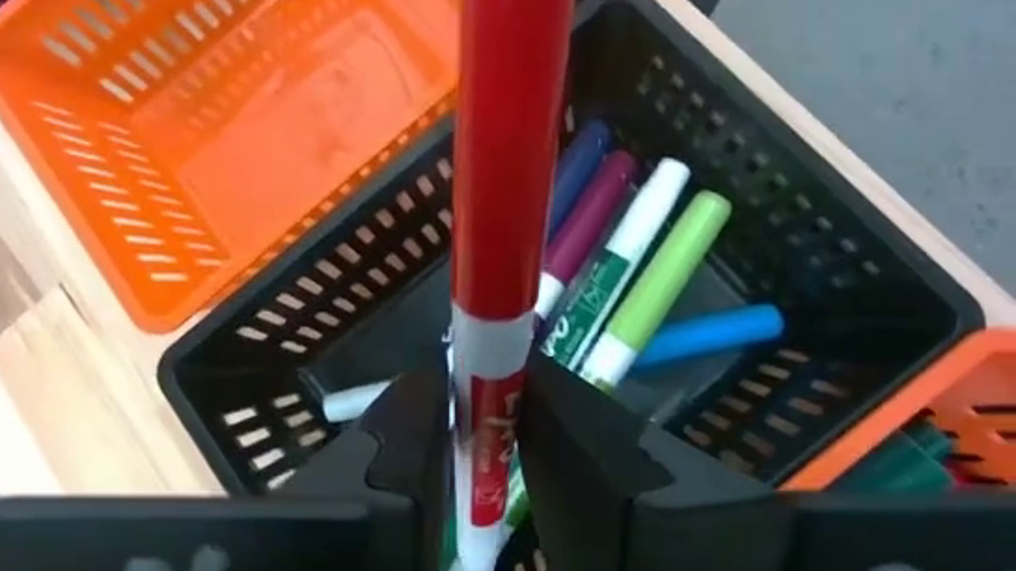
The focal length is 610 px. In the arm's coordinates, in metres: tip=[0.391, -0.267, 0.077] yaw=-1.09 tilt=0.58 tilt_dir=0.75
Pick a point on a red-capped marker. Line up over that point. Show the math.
Red-capped marker: pixel (517, 129)
Where the gripper would land: (479, 365)
Offset right in the picture ≈ 0.009 m
Offset up in the picture ≈ 0.021 m
Picture right, in the arm's axes = (cos(yaw), sin(yaw)) = (cos(-1.09), sin(-1.09)) = (0.462, -0.887)
Picture up, in the arm's axes = (-sin(yaw), cos(yaw)) = (0.887, 0.462)
Move = offset right × picture right + offset up × picture up = 0.009 × (0.462, -0.887) + 0.021 × (0.887, 0.462) = (0.023, 0.002) m
Goal = tip + move = (0.391, -0.267) + (0.023, 0.002) = (0.414, -0.265) m
Distance to move = √(0.023² + 0.002²) = 0.023 m
Already lined up (within 0.02 m)? 0.023 ≥ 0.02, so no
